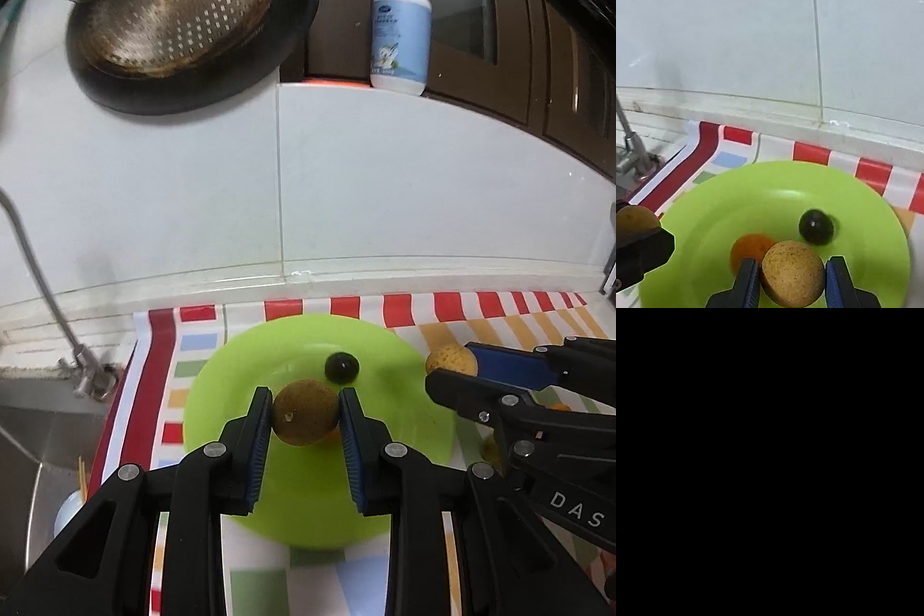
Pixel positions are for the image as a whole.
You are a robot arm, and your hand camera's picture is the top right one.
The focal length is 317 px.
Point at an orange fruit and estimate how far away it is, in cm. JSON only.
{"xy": [751, 247], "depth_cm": 22.5}
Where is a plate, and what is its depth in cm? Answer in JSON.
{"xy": [869, 239], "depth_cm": 25.0}
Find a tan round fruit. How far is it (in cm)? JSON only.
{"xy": [792, 273], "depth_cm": 11.0}
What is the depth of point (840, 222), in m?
0.271
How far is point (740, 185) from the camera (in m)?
0.310
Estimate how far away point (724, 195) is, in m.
0.302
